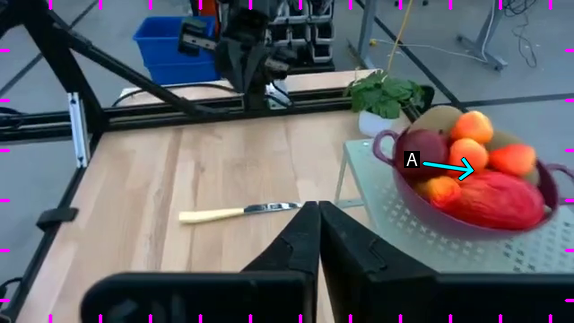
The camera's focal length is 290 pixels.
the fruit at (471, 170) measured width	3.2 cm
